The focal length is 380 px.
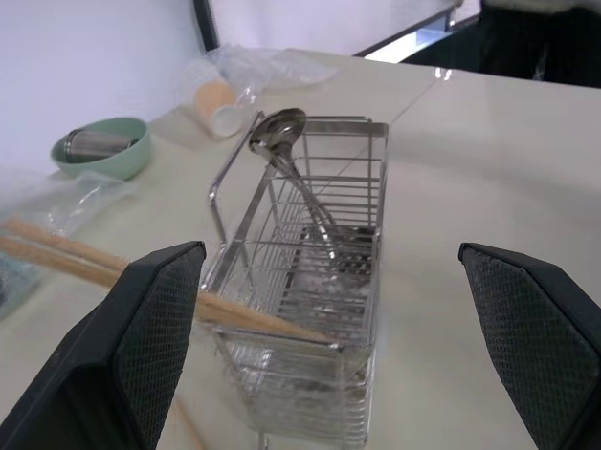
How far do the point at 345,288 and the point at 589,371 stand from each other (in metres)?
0.27

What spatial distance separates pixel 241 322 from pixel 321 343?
0.04 m

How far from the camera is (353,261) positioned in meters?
0.35

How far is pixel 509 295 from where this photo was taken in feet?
0.26

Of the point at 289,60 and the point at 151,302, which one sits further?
the point at 289,60

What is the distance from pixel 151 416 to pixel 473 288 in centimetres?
8.0

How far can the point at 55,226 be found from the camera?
1.354 ft

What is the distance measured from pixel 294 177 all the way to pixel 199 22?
0.83m

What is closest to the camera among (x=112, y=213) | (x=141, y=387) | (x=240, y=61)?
(x=141, y=387)

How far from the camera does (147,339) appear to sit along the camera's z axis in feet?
0.22

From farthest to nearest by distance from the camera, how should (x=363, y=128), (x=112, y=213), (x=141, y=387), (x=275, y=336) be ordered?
(x=112, y=213)
(x=363, y=128)
(x=275, y=336)
(x=141, y=387)

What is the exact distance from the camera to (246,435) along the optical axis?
0.26 m

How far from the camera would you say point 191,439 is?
0.26m

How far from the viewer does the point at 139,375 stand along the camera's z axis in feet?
0.21

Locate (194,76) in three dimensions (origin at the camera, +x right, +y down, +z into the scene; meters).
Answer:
(-0.171, -0.241, 0.614)

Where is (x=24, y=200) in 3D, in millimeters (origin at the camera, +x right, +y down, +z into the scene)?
(-321, -29, 435)

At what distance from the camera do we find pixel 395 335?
0.30 metres

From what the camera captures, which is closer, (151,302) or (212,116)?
(151,302)

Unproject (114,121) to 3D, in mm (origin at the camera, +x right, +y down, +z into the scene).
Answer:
(-277, -154, 561)

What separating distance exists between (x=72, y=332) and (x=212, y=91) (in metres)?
0.58

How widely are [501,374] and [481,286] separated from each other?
0.067 feet

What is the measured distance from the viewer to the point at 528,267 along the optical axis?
76 mm

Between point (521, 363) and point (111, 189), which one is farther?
point (111, 189)
